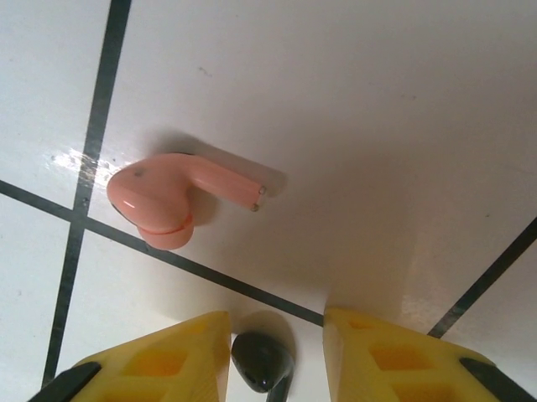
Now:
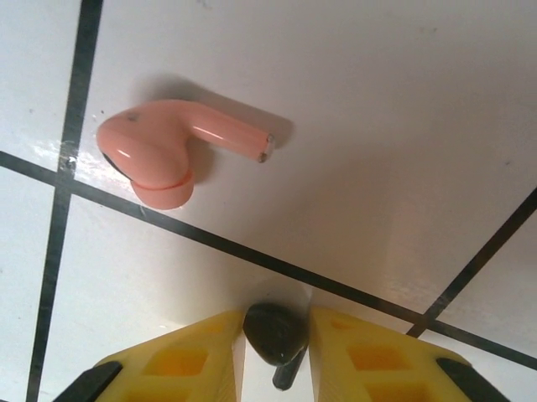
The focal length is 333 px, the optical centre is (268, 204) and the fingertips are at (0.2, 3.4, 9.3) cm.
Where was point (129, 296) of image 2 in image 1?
[135, 321]
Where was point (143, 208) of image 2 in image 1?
[147, 244]
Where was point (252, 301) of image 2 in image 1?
[247, 331]
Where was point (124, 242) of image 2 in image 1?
[131, 273]
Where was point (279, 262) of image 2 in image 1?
[273, 297]
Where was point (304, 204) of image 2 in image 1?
[296, 247]
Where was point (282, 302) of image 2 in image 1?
[272, 333]
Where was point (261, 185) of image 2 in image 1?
[256, 229]
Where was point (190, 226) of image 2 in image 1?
[192, 262]
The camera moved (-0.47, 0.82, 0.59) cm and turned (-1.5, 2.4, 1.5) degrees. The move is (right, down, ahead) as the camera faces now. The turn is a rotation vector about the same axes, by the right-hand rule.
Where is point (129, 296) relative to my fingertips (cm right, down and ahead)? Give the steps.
In image 1: (135, 321)
Lens distortion: small
With the camera's turn undone = (135, 321) rotated by (1.5, -2.4, -1.5) degrees = (123, 317)
Shift in y = 317 - 296 = 21 px
Pixels from centre = 317 - 204 = 113 px
Depth = (focal length * move down - pixels from centre * move ahead) / shift = (333 * 0.82 - 113 * 0.59) / 21 = (273.06 - 66.67) / 21 = 206.39 / 21 = 9.8 cm
Right of the camera = (x - centre x) * depth / focal length = (129 - 268) * 9.8 / 333 = -4.1 cm
Down from the camera = (y - centre y) * depth / focal length = (296 - 204) * 9.8 / 333 = 2.7 cm
Offset = (right, down, depth) - fingertips = (-4.1, 2.7, 9.8) - (0.2, 3.4, 9.3) = (-4.3, -0.7, 0.5) cm
Between the fingers? maybe
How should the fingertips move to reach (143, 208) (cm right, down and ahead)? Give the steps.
In image 1: (147, 244)
Lens distortion: small
With the camera's turn undone = (147, 244) rotated by (1.5, -2.4, -1.5) degrees = (132, 239)
Shift in y = 239 - 208 = 31 px
Pixels from centre = 239 - 204 = 35 px
Depth = (focal length * move down - pixels from centre * move ahead) / shift = (333 * 0.82 - 35 * 0.59) / 31 = (273.06 - 20.65) / 31 = 252.41 / 31 = 8.1 cm
Right of the camera = (x - centre x) * depth / focal length = (143 - 268) * 8.1 / 333 = -3.0 cm
Down from the camera = (y - centre y) * depth / focal length = (208 - 204) * 8.1 / 333 = 0.1 cm
Offset = (right, down, depth) - fingertips = (-3.0, 0.1, 8.1) - (0.2, 3.4, 9.3) = (-3.2, -3.3, -1.2) cm
Between the fingers? no
